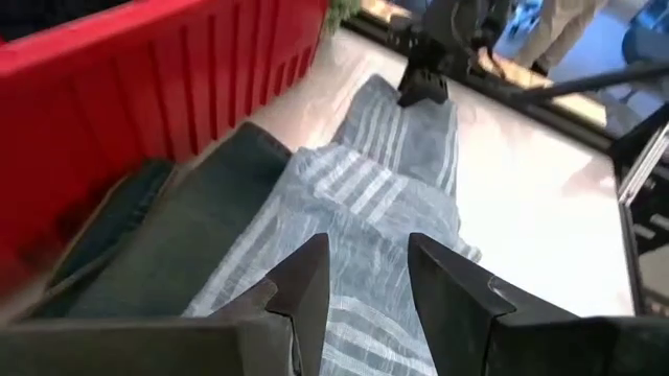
lens-to-spot at (444, 294) distance (mm) = 77
distance between the spot at (153, 231) and the spot at (349, 51) (mm) = 515
larger camera distance the spot at (153, 231) or the spot at (503, 297) = spot at (153, 231)
the spot at (531, 100) depth value (mm) = 651
distant one of the spot at (115, 189), the spot at (349, 51) = spot at (349, 51)
